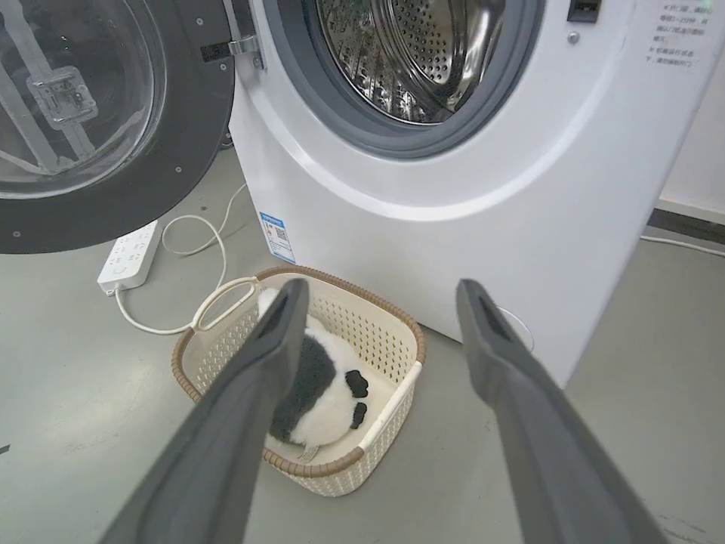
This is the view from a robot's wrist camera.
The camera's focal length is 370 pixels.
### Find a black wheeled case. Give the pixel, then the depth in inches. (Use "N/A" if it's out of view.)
N/A

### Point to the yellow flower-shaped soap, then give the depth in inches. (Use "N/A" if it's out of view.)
N/A

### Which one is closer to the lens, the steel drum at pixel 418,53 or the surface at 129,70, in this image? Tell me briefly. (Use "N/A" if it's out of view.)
That's the surface at 129,70.

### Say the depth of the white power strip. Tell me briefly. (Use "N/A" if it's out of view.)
Roughly 34.6 in.

